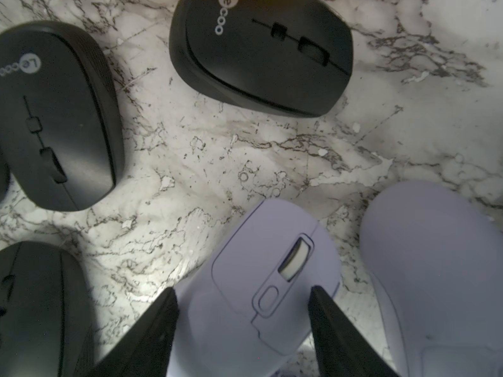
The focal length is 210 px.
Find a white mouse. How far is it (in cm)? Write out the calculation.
Position in the image: (243, 324)
Opposite edges: (205, 261), (296, 350)
Size in the image = √((296 - 205)² + (350 - 261)²) = 127 px
Real size ≈ 5.1 cm
Depth = focal length × real size / size in the image = 210 × 5.1 / 127 = 8.4 cm
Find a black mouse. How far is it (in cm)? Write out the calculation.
Position in the image: (262, 52)
Opposite edges: (170, 56), (352, 56)
Size in the image = 352 - 170 = 182 px
Real size ≈ 8.9 cm
Depth = focal length × real size / size in the image = 210 × 8.9 / 182 = 10.3 cm
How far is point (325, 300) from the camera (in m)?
0.084
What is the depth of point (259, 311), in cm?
8.7
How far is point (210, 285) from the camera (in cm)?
8.9
